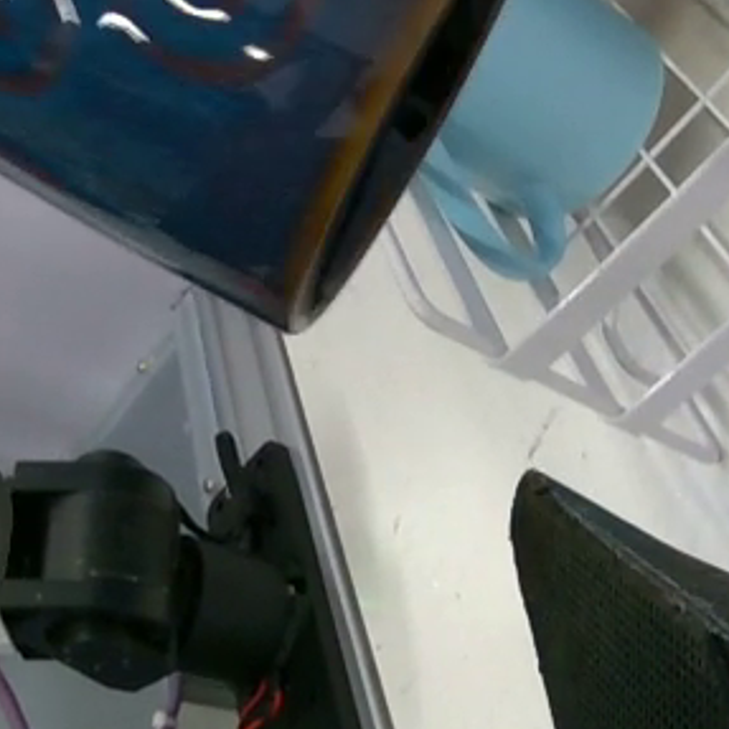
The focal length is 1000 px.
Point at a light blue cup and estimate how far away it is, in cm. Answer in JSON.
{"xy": [552, 118], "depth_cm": 32.9}
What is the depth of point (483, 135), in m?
0.33
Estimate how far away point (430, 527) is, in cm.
43.7
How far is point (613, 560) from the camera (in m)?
0.11
